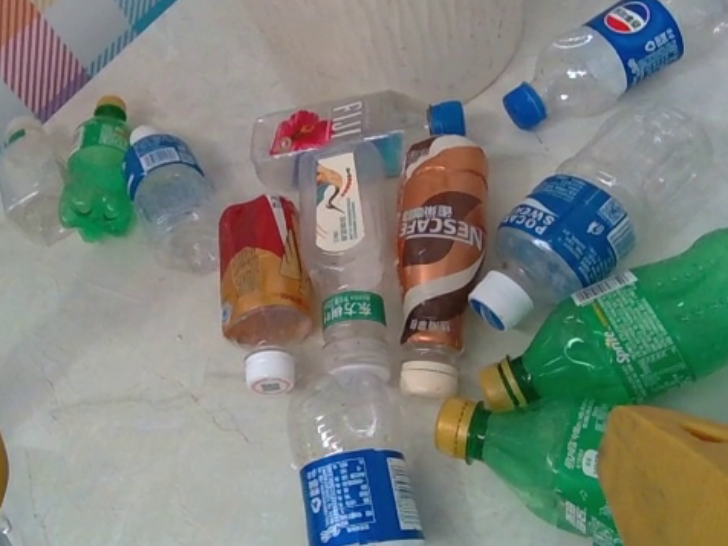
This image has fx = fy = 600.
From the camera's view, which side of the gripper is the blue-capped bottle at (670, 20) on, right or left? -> Right.
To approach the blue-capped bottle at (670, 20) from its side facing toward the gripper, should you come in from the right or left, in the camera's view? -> Left.
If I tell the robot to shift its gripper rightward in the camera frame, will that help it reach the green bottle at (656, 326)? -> Yes.
